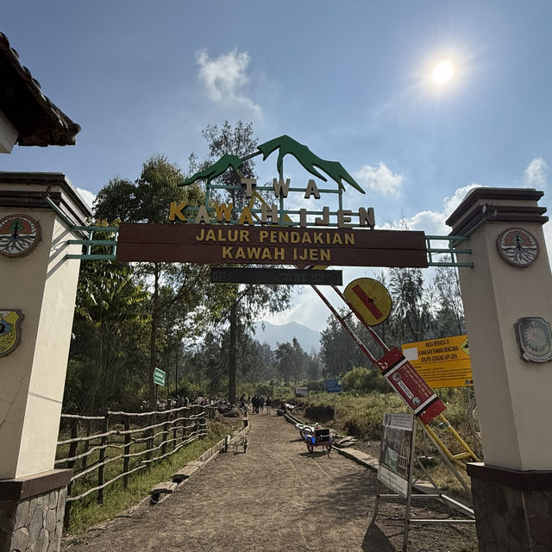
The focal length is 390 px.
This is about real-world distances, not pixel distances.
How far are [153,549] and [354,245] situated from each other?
4.87 metres

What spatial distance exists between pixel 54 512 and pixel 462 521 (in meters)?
5.26

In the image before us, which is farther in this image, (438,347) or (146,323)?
(146,323)

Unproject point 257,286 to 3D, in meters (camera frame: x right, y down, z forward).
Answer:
(-1.33, 0.78, 28.17)

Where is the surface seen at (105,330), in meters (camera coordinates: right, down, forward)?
(-8.28, 2.66, 19.03)

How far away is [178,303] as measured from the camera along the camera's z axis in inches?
650

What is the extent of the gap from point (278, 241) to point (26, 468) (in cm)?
388

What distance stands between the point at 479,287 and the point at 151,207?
1247 cm

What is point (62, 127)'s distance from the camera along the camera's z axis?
316cm

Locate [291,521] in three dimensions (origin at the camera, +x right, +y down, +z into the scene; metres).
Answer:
(0.24, 3.93, 6.27)

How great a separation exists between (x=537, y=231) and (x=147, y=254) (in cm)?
523

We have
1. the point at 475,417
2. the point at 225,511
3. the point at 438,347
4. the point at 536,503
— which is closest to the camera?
the point at 536,503

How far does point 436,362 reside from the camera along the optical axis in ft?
34.9

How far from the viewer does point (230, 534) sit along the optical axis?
226 inches

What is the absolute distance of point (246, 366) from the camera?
52.2 m

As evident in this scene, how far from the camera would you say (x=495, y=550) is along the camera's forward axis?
4543mm

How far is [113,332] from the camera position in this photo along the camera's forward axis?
657 inches

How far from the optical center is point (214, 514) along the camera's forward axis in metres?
6.70

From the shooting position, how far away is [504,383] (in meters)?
4.67

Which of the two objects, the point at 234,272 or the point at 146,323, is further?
the point at 146,323

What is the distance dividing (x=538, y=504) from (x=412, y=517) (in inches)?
104

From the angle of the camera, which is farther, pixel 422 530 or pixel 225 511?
pixel 225 511

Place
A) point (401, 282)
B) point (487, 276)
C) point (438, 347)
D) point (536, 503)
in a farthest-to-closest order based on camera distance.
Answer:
point (401, 282) → point (438, 347) → point (487, 276) → point (536, 503)
